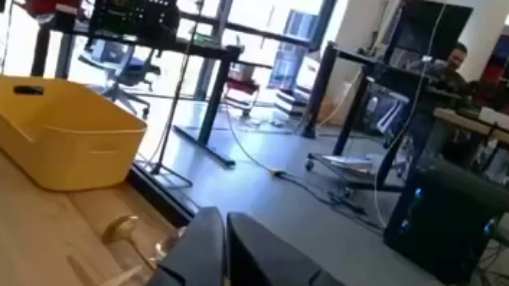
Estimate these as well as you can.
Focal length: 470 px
If the camera rolled a half turn around its lens axis, which side of the image would the yellow bin near (68, 135) be on, right or left? right
With x increasing rightward, is the step dx from the yellow bin near (68, 135) to the image centre positive? yes
